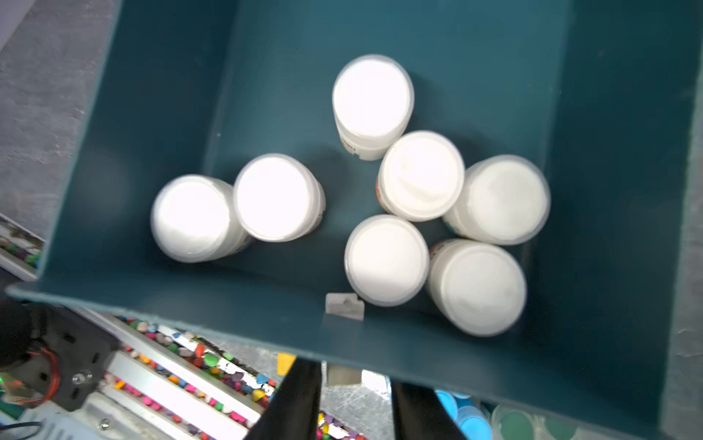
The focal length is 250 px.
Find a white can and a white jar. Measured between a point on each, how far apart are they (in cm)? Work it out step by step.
White can: pixel (279, 194), depth ≈ 9.9 cm
White jar: pixel (372, 92), depth ≈ 10.0 cm
Gap in the image plane ≈ 5.4 cm
Depth gap = 10.0 - 9.9 = 0.1 cm
Straight-line distance = sqrt(gap in the image plane^2 + depth gap^2) = sqrt(5.4^2 + 0.1^2) = 5.4 cm
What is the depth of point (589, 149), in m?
0.107
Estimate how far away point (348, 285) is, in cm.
12.8
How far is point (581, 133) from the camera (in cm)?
11.2
